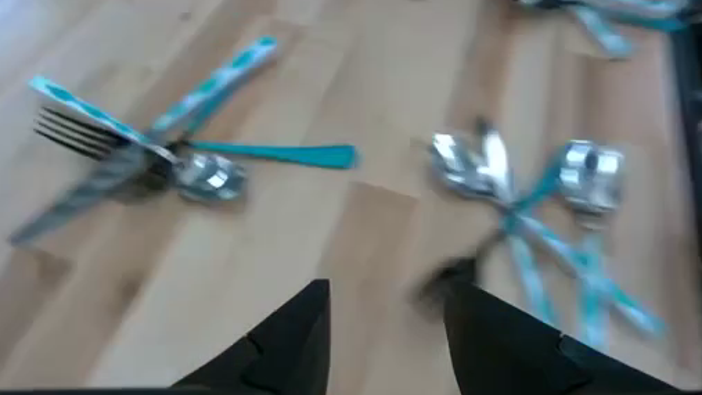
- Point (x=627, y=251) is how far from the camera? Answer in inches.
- 11.7 in
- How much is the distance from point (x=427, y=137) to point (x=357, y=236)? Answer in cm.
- 10.3 cm
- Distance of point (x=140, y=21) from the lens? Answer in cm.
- 38.8 cm
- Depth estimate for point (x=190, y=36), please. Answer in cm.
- 38.3 cm
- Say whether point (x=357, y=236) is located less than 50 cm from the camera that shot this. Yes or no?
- yes
